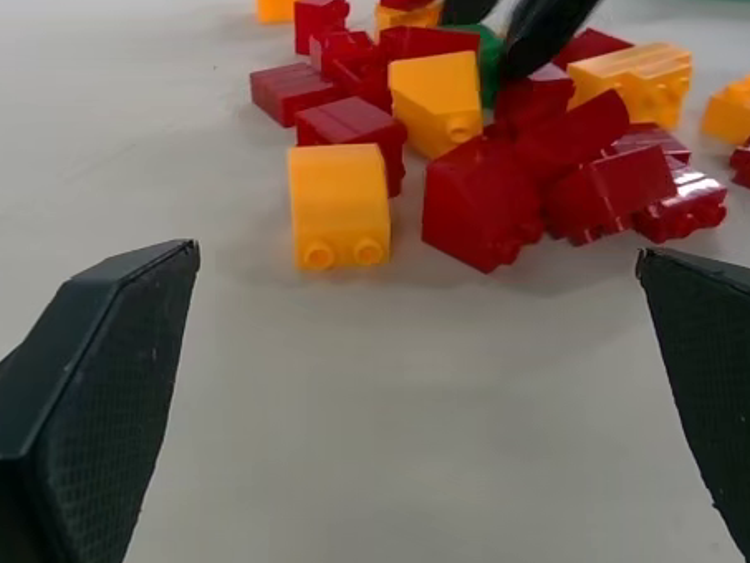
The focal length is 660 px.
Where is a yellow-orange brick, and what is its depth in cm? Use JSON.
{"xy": [651, 75], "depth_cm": 29.3}
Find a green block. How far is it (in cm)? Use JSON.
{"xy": [490, 53], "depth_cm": 29.6}
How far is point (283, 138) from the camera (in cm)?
31.6
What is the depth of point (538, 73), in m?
0.289
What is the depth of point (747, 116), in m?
0.294
